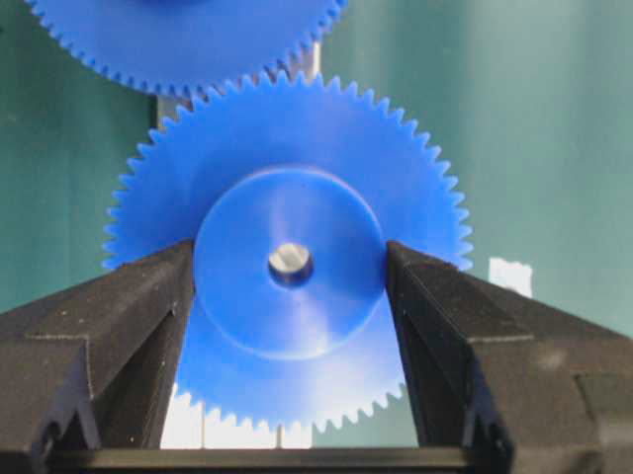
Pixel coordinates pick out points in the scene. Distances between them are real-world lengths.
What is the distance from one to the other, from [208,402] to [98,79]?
5.07 inches

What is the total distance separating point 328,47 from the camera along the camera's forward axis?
225 millimetres

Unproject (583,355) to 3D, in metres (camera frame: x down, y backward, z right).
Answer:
(0.016, -0.081, 0.036)

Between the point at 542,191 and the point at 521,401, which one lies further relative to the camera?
the point at 542,191

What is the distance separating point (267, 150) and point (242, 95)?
0.015m

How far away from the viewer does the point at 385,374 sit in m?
0.166

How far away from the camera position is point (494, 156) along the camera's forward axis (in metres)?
0.229

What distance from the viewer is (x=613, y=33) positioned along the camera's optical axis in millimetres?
225

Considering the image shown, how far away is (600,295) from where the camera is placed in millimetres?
233

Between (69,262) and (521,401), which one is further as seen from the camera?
(69,262)

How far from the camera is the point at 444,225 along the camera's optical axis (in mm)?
164

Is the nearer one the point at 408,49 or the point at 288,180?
the point at 288,180

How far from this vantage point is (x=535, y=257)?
232mm

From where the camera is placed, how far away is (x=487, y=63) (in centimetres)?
22.6

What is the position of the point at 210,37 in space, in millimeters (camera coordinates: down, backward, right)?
(-53, -168, -25)

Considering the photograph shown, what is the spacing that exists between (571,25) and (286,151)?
0.430 ft

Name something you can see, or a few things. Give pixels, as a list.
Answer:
- shaft (289, 261)

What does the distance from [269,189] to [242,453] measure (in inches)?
3.49
